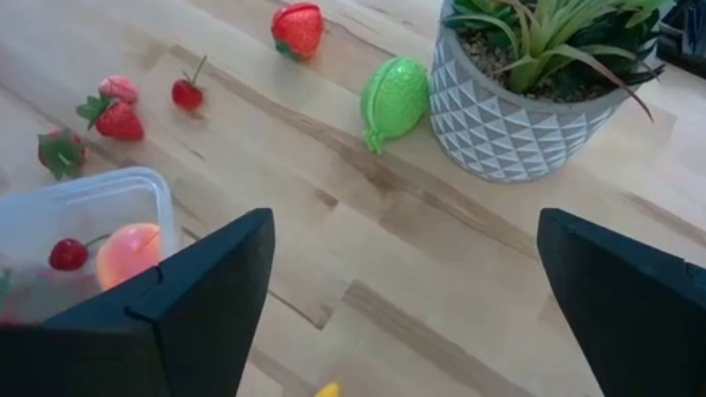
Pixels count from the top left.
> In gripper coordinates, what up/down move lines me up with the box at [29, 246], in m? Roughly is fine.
0.12 m down
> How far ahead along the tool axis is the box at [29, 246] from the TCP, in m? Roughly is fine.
approx. 0.18 m
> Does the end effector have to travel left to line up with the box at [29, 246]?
yep
